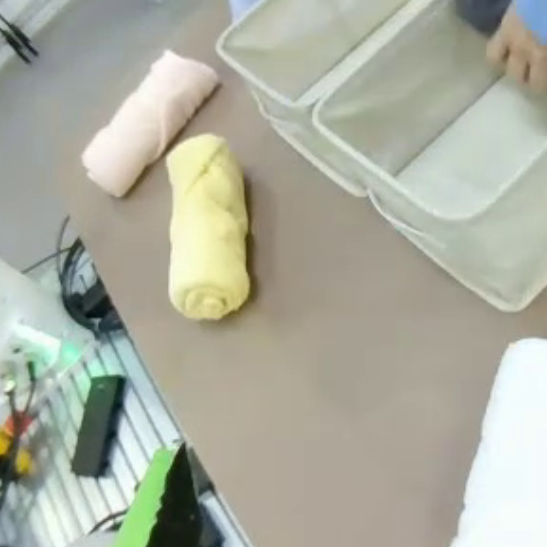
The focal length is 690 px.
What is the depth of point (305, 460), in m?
0.601
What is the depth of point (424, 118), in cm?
68.9
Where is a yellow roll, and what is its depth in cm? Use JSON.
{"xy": [207, 277], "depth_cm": 66.2}
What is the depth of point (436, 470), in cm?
54.5
